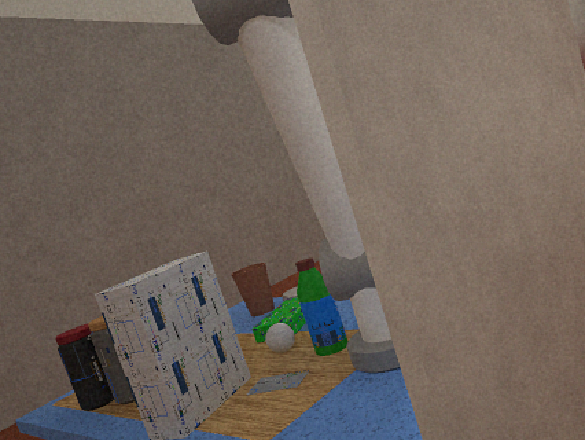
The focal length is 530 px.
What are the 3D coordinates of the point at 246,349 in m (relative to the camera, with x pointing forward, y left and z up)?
(1.010, 0.087, -0.248)

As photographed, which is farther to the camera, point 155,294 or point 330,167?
point 155,294

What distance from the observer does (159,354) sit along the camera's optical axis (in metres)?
0.698

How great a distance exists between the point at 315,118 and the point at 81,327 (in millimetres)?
614

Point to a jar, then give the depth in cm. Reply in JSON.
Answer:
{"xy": [84, 367], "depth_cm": 94.0}

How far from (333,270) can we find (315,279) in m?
0.127

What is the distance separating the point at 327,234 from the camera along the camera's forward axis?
70.2cm

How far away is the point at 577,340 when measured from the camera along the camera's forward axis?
594 millimetres

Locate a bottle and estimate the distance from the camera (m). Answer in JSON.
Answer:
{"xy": [319, 311], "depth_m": 0.826}

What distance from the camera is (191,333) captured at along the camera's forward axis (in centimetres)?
75.7

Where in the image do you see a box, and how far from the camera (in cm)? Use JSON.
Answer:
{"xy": [175, 344], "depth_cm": 72.5}

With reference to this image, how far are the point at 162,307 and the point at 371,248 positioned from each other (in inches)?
17.14

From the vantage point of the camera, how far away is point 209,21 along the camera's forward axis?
587mm

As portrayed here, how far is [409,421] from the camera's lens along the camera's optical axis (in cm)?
55.1

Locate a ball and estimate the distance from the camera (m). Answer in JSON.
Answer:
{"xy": [280, 337], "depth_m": 0.898}

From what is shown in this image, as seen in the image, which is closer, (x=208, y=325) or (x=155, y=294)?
(x=155, y=294)

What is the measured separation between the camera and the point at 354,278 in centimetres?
70.0

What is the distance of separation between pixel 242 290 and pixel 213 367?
1.566 feet

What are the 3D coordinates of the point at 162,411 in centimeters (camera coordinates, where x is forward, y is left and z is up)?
(70.6, 17.2, -25.4)

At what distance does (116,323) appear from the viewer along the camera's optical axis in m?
0.708

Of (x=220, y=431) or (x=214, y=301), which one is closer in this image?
(x=220, y=431)
